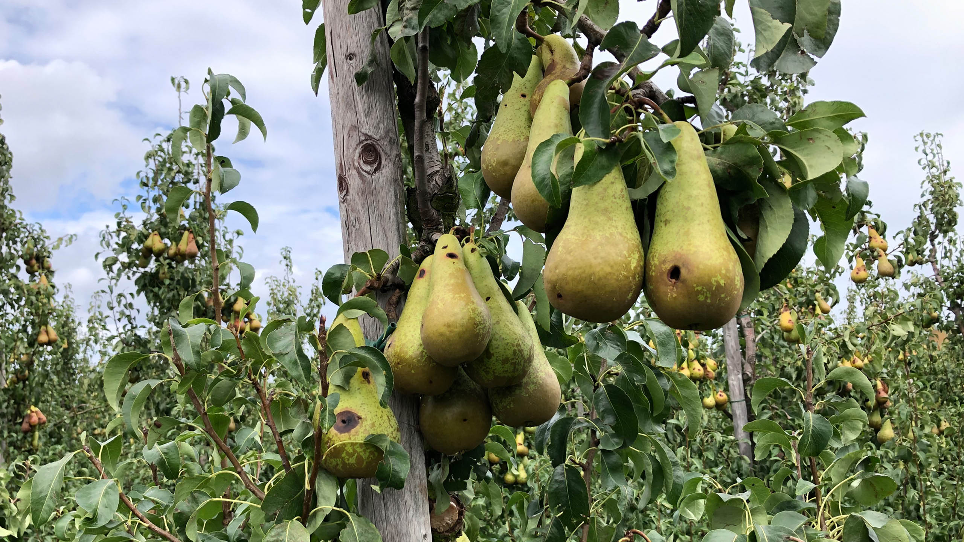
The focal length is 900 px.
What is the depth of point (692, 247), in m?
0.531
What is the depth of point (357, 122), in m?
0.861
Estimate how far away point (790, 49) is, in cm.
60.2
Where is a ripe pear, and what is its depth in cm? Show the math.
Location: (691, 247)
Edge pixels: (684, 122), (697, 328)
Size in the image = √((697 - 684)² + (328 - 122)²) = 206 px
Actual size ≈ 12.3 cm
Depth = focal length · actual size / size in the image = 900 · 12.3 / 206 = 53.7 cm
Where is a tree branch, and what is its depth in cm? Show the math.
Location: (210, 427)
Edge pixels: (168, 329), (258, 498)
Size in the image = √((258 - 168)² + (498 - 329)²) = 191 px
Actual size ≈ 16.8 cm
Depth = focal length · actual size / size in the image = 900 · 16.8 / 191 = 79.2 cm
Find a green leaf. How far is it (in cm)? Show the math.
Location: (772, 223)
Edge pixels: (761, 270), (780, 187)
Size in the image = √((780 - 761)² + (270 - 187)²) = 85 px
Actual size ≈ 5.4 cm
Depth = focal length · actual size / size in the image = 900 · 5.4 / 85 = 57.2 cm
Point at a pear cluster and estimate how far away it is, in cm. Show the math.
Location: (608, 217)
Edge pixels: (504, 95), (718, 324)
Size in the image = √((718 - 504)² + (324 - 95)²) = 313 px
Actual size ≈ 19.2 cm
Depth = focal length · actual size / size in the image = 900 · 19.2 / 313 = 55.2 cm
